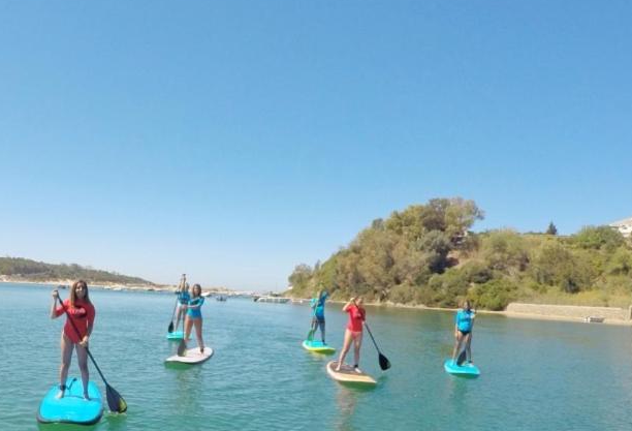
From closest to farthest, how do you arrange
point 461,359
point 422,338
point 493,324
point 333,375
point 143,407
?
point 143,407 → point 333,375 → point 461,359 → point 422,338 → point 493,324

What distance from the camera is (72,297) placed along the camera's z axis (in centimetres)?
1137

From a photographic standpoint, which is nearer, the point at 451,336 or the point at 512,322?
the point at 451,336

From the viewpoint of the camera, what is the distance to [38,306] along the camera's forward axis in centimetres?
6348

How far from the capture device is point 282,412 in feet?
46.0

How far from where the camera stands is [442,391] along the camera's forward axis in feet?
61.4

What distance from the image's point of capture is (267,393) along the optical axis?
16431mm

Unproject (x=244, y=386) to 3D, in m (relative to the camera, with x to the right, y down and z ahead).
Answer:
(-2.23, 5.21, 17.38)

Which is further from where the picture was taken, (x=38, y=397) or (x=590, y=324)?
(x=590, y=324)

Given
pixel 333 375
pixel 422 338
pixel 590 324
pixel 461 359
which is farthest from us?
pixel 590 324

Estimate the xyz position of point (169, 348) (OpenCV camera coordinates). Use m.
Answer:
(-6.72, 6.13, 25.70)

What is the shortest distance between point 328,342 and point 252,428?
72.1ft

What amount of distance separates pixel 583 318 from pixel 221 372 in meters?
67.9

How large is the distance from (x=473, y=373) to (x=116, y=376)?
494 inches

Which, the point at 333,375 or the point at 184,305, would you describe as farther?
the point at 184,305

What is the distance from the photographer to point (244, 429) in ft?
40.1

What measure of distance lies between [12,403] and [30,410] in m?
0.91

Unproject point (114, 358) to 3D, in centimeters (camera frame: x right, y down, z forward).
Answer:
(-793, 563, 2181)

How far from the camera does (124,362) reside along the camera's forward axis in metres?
20.9

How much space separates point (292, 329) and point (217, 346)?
16.1m

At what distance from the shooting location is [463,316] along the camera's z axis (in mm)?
21974

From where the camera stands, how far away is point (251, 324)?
4765cm

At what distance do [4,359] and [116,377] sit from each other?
222 inches
